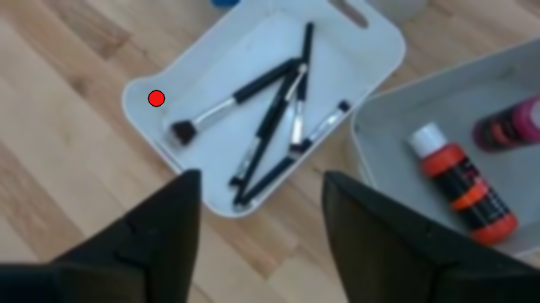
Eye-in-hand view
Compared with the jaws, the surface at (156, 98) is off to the left.
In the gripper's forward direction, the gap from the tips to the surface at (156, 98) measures 0.238 m.
